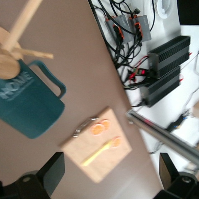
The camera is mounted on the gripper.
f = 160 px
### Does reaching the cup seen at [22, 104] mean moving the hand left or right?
left

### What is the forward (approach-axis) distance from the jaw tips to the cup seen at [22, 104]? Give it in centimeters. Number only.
3.0

